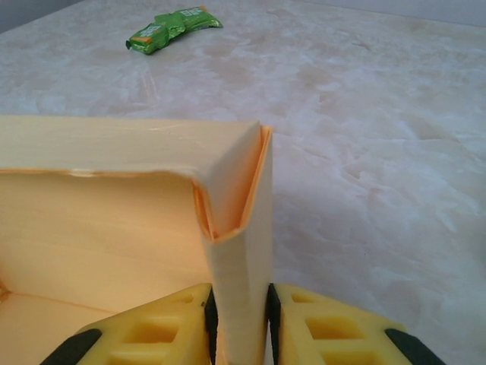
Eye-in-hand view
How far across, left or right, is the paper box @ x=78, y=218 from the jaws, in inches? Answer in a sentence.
The side offset from the fingertips to the paper box @ x=78, y=218 works out to 2.7 in to the left.
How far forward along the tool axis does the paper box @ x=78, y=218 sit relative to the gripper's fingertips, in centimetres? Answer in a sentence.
Ignoring sideways offset, the paper box @ x=78, y=218 is ahead of the fingertips along the gripper's pointing direction by 3.5 cm.
